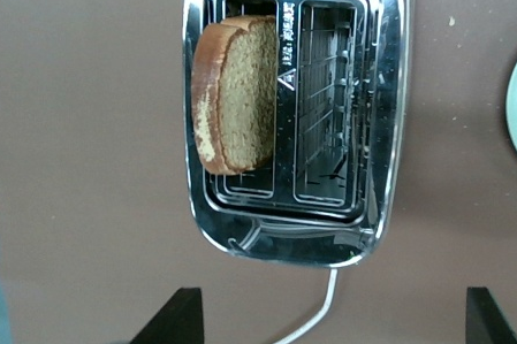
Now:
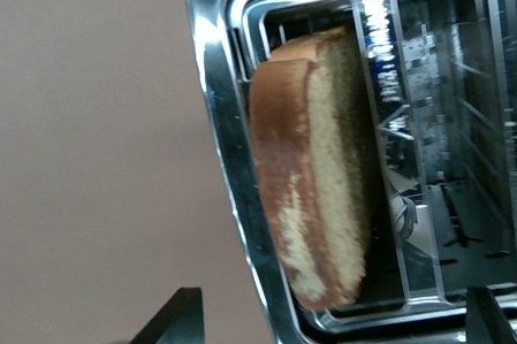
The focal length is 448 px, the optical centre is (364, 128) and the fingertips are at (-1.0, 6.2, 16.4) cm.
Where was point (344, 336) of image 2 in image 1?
[232, 206]
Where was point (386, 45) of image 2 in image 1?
[290, 31]
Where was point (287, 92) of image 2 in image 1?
[218, 41]
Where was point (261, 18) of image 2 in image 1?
out of view
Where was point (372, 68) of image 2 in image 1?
[281, 43]
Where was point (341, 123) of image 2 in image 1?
[261, 72]
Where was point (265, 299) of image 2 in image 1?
[188, 162]
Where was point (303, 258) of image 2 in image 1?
[205, 132]
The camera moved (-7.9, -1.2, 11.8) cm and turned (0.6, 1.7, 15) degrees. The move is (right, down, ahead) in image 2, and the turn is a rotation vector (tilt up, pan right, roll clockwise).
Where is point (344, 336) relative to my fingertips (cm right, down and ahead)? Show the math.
Match in image 1: (232, 206)
Lens distortion: small
Without the rotation = (232, 206) rotated by (-0.6, -1.7, -15) degrees = (243, 245)
Shift in x = 243 − 344 = -101 px
Pixels from centre = 243 − 364 = -121 px
Depth = (focal length × move right − pixels from centre × move ahead) ÷ shift = (448 × (-7.9) − (-121) × 11.8) ÷ (-101) = (-3539.2 − (-1427.8)) ÷ (-101) = -2111.4 ÷ (-101) = 20.9 cm
Right of the camera = (x − centre x) × depth ÷ focal length = (344 − 364) × 20.9 ÷ 448 = -0.9 cm
Down from the camera = (y − centre y) × depth ÷ focal length = (336 − 128) × 20.9 ÷ 448 = 9.7 cm
From the fingertips = (right, down, depth) − fingertips = (-0.9, 9.7, 20.9) − (-1.0, 6.2, 16.4) = (0.1, 3.5, 4.5) cm
Between the fingers? no
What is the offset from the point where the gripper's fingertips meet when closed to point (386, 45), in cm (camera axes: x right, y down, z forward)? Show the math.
Match in image 1: (290, 31)
Lens distortion: small
Without the rotation = (290, 31) rotated by (-0.6, -1.7, -15) degrees = (254, 60)
Shift in x = 254 − 386 = -132 px
Pixels from centre = 254 − 364 = -110 px
Depth = (focal length × move right − pixels from centre × move ahead) ÷ shift = (448 × (-7.9) − (-110) × 11.8) ÷ (-132) = (-3539.2 − (-1298)) ÷ (-132) = -2241.2 ÷ (-132) = 17.0 cm
Right of the camera = (x − centre x) × depth ÷ focal length = (386 − 364) × 17.0 ÷ 448 = 0.8 cm
Down from the camera = (y − centre y) × depth ÷ focal length = (45 − 128) × 17.0 ÷ 448 = -3.1 cm
From the fingertips = (right, down, depth) − fingertips = (0.8, -3.1, 17.0) − (-1.0, 6.2, 16.4) = (1.8, -9.3, 0.6) cm
Between the fingers? no
